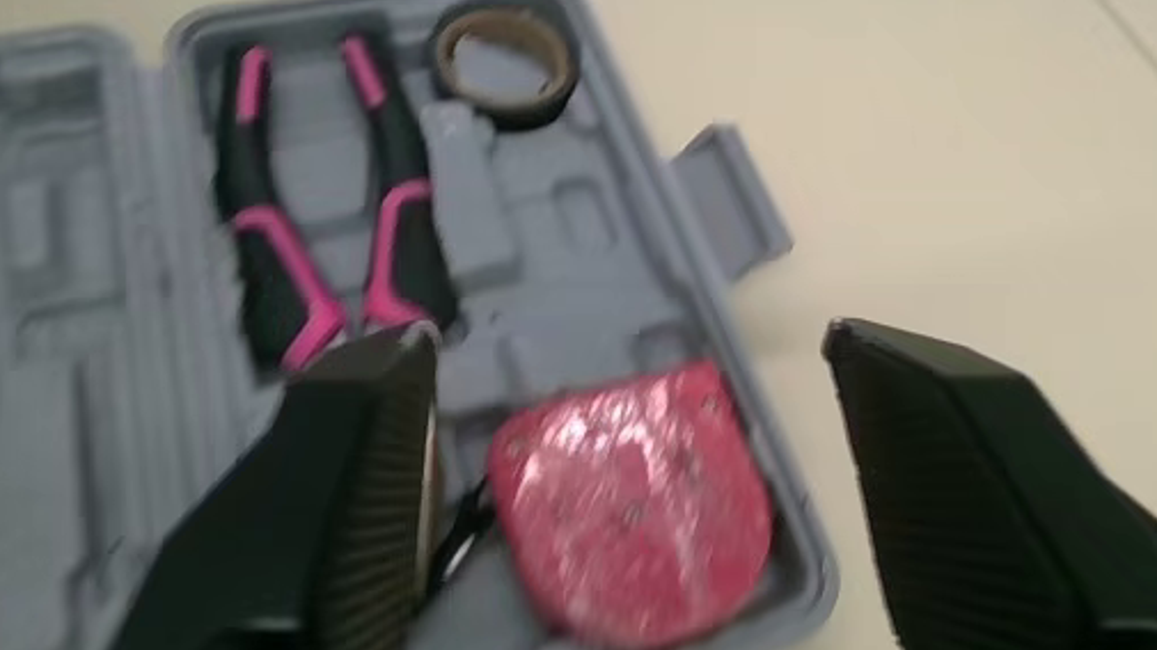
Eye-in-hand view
width across the tape measure = 60 mm
the tape measure camera depth = 199 mm
